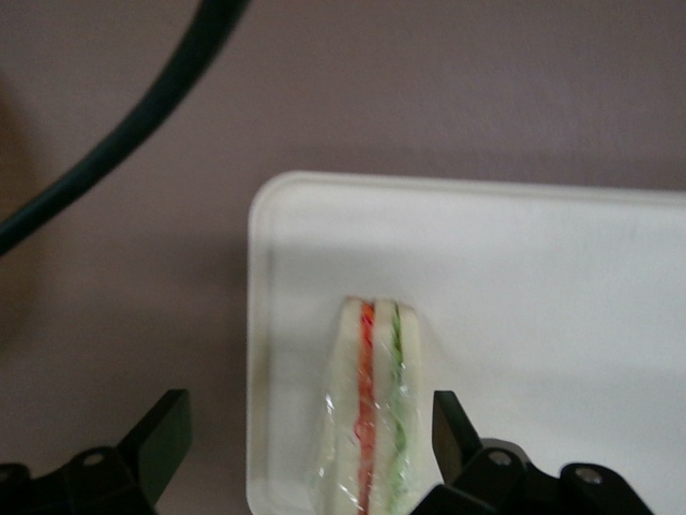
Query: Tell me the distance from the camera to the point at (26,265). Report lengths in cm. Roughly is fine.
Result: The camera is separated from the point at (26,265) by 32cm.
Query: Give an estimate of the distance between the cream tray @ (557,279) and the point at (26,265). Report lengths in cm. Roughly is fine.
Result: The cream tray @ (557,279) and the point at (26,265) sit about 38cm from each other.
Query: Could you check which is nearer to the camera, the wrapped sandwich @ (373,418) or the point at (117,71)?
Result: Depth-wise, of the wrapped sandwich @ (373,418) and the point at (117,71), the nearer is the wrapped sandwich @ (373,418).
Query: Report the point-to-point distance between the wrapped sandwich @ (373,418) and the point at (423,291). Report lengths in cm. Roughly is fine.
Result: The wrapped sandwich @ (373,418) and the point at (423,291) sit about 8cm from each other.
